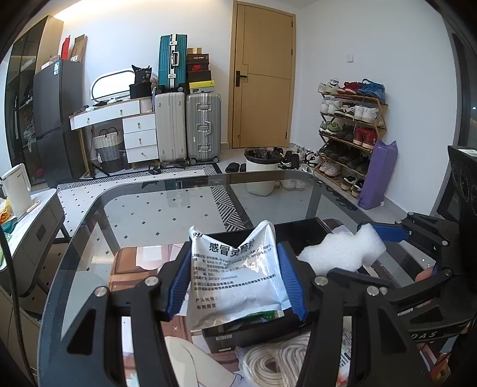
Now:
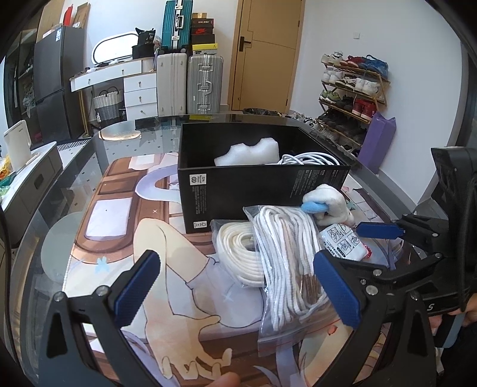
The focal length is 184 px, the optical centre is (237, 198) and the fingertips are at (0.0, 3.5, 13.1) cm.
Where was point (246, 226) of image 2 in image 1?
[268, 351]
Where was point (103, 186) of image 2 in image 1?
[113, 287]
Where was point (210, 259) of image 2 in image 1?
[237, 375]
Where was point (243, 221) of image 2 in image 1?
[264, 346]
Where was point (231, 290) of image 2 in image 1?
out of view
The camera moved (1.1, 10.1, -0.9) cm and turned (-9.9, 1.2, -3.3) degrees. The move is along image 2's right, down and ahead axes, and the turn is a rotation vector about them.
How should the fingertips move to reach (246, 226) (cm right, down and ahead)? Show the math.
Same point in image 1: (268, 351)
Lens distortion: too large to triangulate
Depth: about 16.4 cm
Right of the camera = (x - centre x) * depth / focal length = (246 - 237) * 16.4 / 184 = 0.8 cm
Down from the camera = (y - centre y) * depth / focal length = (226 - 198) * 16.4 / 184 = 2.5 cm
Offset = (right, down, depth) - fingertips = (0.8, 2.5, 16.4) - (0.0, 3.5, 13.1) = (0.8, -1.0, 3.3) cm
Would closing now pinch that exact spot? no
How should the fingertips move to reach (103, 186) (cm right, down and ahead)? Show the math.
Same point in image 1: (113, 287)
Lens distortion: too large to triangulate
Depth: about 21.5 cm
Right of the camera: about -19.7 cm
Down from the camera: about -1.7 cm
Offset = (right, down, depth) - fingertips = (-19.7, -1.7, 21.5) - (0.0, 3.5, 13.1) = (-19.7, -5.2, 8.4) cm
Would closing now pinch that exact spot? no
